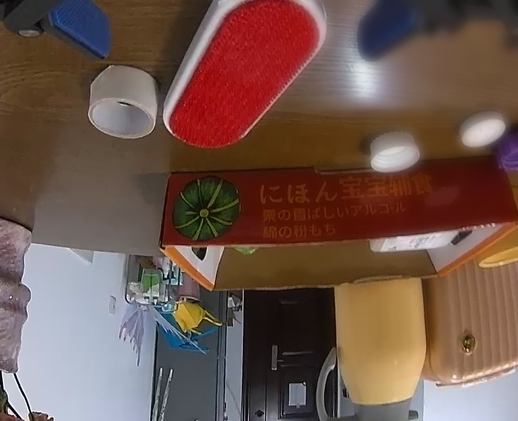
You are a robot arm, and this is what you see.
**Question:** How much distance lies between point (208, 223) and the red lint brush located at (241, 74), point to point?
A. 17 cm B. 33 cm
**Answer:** A

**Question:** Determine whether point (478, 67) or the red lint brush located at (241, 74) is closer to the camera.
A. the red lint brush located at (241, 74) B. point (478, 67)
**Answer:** A

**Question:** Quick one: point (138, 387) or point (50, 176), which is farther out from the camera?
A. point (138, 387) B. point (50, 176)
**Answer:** A

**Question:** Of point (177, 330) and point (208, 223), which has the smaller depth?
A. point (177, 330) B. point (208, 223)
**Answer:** B

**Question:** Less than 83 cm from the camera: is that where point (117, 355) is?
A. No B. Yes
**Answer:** A

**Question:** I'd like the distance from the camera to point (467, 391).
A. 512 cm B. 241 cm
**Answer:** B

